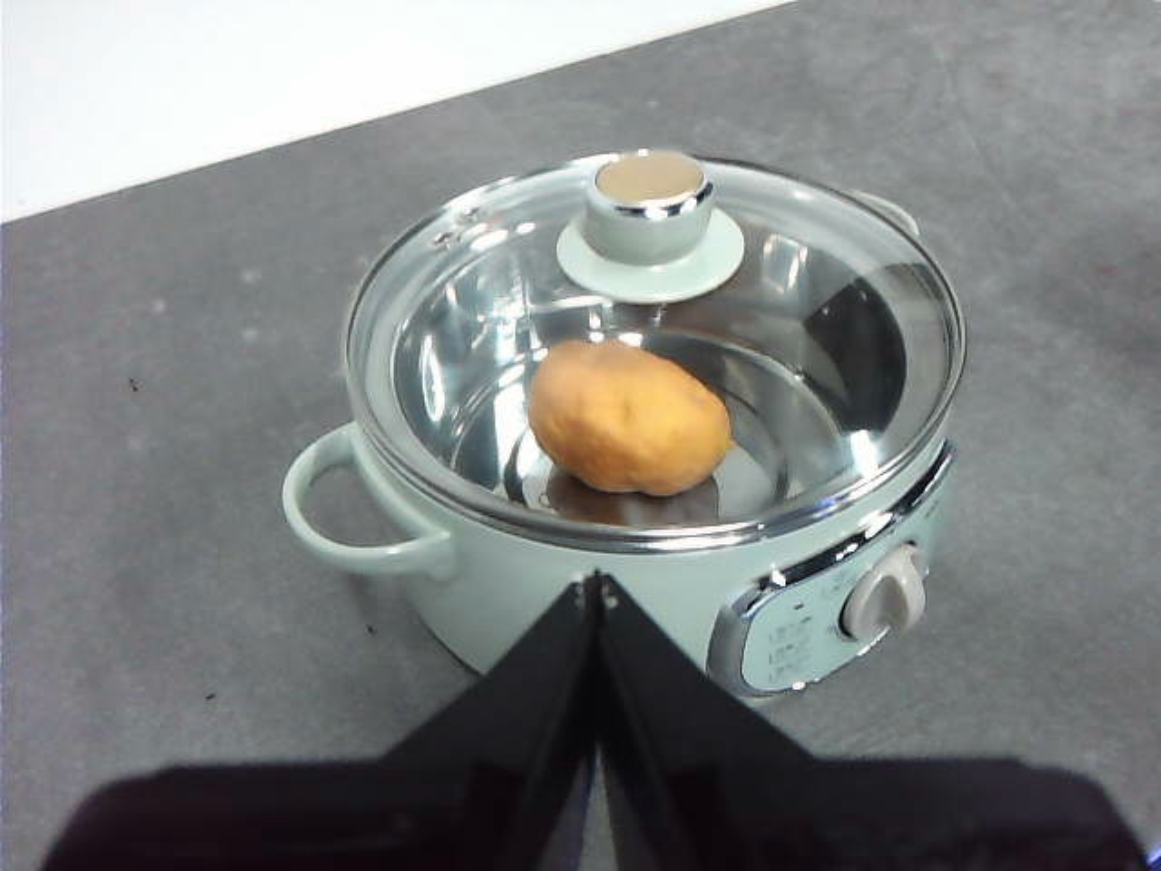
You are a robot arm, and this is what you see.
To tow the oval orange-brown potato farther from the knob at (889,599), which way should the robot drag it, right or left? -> Left
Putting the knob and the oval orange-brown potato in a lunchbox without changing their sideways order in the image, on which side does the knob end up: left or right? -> Right
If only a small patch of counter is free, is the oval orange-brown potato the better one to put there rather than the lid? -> Yes
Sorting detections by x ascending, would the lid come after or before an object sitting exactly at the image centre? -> After
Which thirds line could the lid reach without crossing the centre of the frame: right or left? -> Right
